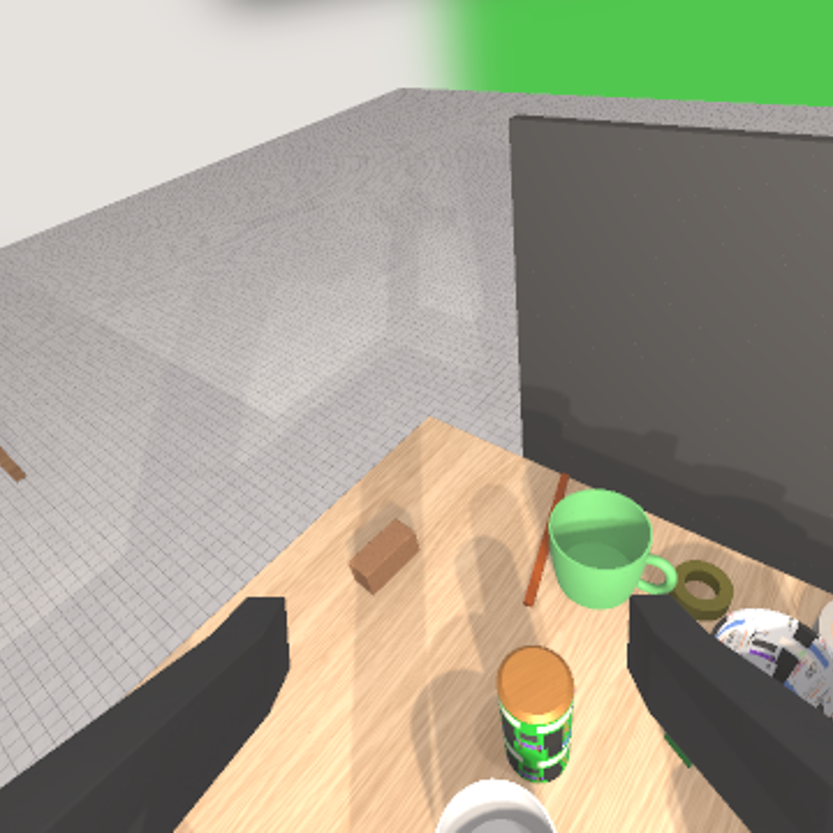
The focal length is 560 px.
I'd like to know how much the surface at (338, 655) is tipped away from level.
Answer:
0°
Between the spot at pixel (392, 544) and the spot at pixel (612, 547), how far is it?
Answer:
23.6 cm
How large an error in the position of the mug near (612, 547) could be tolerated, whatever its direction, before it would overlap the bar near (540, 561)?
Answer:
1.1 cm
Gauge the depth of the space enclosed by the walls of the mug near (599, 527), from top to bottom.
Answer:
7.7 cm
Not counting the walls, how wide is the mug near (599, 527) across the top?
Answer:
9.1 cm
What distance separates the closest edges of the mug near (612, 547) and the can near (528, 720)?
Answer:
10.5 cm
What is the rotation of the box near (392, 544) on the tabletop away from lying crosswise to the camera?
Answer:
45°
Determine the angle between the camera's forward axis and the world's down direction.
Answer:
49°
